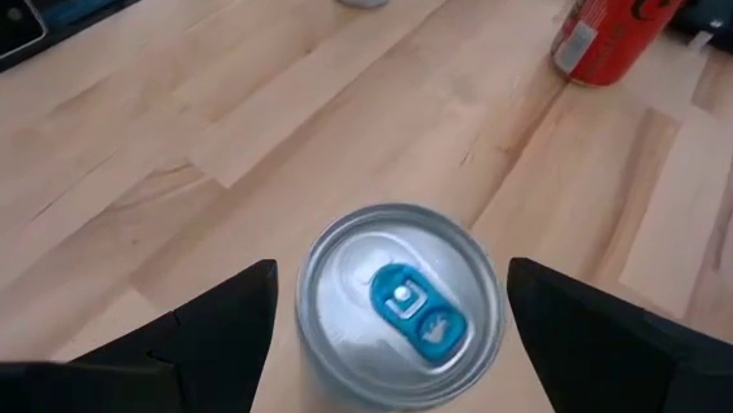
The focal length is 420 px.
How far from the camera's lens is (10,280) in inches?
8.75

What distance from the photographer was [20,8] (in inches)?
11.07

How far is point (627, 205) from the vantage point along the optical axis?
29.9 cm

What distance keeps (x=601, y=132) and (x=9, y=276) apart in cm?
40.8

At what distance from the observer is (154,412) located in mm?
54

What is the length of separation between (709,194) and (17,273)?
0.46 metres

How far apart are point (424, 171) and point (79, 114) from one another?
9.53 inches

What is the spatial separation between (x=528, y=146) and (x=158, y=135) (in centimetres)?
26.6

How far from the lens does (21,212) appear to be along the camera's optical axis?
242 mm

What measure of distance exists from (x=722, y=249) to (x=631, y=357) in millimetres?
300

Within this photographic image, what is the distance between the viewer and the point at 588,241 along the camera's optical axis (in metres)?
0.28

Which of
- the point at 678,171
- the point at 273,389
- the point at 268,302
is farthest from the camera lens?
the point at 678,171

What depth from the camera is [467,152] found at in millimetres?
307

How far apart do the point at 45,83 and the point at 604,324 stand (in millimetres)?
366

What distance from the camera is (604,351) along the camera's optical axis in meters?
0.07

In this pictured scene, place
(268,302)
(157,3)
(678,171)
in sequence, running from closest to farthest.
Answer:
(268,302), (678,171), (157,3)

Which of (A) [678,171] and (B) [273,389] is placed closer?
(B) [273,389]

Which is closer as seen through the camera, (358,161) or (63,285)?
(63,285)

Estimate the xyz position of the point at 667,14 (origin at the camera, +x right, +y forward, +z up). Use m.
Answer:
(0.214, 0.298, 0.136)

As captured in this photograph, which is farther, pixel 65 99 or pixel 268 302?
pixel 65 99

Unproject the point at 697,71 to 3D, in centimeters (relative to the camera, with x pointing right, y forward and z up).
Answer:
(30.6, 38.7, 12.4)

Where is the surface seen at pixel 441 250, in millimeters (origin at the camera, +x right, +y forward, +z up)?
(20, 112, -12)

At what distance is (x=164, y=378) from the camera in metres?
0.06
